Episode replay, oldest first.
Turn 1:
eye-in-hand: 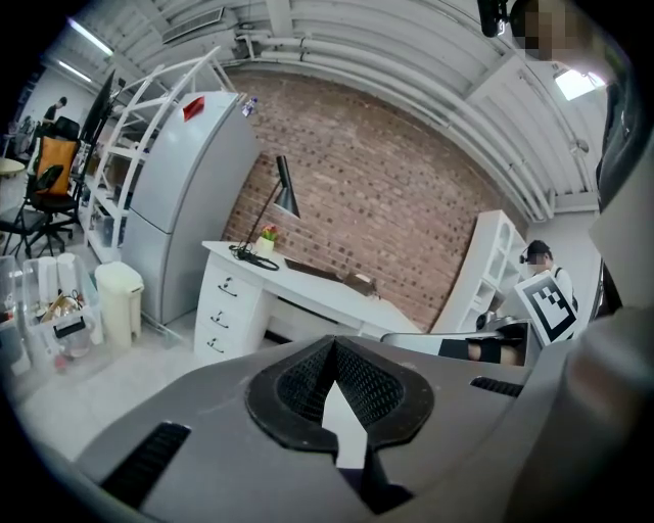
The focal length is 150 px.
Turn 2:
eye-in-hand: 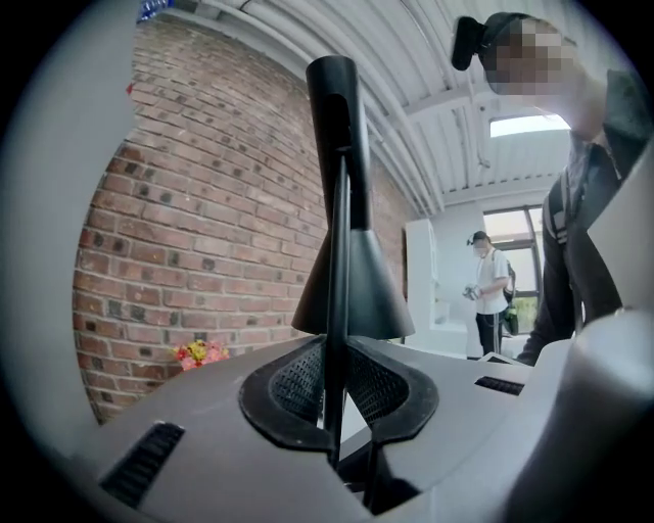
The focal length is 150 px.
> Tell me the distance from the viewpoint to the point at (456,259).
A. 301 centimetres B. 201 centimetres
B
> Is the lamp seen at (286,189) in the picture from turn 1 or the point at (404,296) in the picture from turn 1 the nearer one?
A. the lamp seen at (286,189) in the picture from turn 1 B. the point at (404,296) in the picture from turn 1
A
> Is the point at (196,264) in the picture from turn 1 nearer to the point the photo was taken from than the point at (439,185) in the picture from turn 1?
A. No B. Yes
B
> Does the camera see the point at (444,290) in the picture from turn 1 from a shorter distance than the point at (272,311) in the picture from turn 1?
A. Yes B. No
B
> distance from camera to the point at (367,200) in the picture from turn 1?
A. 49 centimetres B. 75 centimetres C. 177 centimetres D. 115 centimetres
D
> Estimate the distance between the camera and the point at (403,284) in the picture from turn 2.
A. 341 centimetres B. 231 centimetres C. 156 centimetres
C
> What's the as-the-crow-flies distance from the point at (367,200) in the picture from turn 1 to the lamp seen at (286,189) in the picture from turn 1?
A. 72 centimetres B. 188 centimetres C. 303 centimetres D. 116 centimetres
A
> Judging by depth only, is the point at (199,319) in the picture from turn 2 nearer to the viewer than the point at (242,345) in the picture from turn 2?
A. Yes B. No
A
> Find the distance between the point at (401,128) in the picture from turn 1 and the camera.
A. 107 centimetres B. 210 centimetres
A
